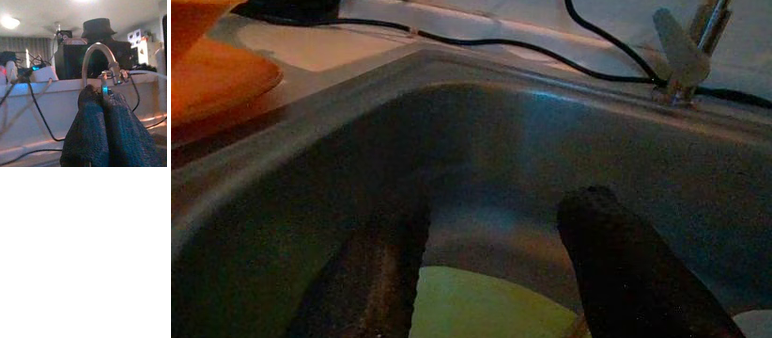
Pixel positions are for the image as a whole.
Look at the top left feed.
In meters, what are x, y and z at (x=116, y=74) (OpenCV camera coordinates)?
(0.071, -0.020, 0.371)

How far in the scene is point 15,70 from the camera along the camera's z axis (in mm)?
529

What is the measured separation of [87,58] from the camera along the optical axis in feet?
1.687

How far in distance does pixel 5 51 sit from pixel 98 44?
31.2 centimetres

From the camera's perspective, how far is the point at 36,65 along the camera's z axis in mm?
539

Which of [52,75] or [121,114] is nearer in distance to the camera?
[121,114]

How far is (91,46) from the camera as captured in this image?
471mm

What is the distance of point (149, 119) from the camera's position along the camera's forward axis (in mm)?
731

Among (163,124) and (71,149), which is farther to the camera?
(163,124)

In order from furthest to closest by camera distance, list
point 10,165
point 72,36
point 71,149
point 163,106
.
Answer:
point 72,36 > point 163,106 > point 10,165 > point 71,149

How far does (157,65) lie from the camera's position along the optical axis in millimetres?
624

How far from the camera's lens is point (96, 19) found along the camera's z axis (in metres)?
0.748

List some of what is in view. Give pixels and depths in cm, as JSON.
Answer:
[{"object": "curved faucet", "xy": [111, 56], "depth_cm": 39.5}]

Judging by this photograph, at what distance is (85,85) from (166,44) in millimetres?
317

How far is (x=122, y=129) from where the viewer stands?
63 mm

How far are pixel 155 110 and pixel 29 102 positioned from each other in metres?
0.538

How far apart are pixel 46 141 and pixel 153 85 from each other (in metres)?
0.497

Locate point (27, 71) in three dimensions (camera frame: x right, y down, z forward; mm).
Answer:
(-177, -37, 541)
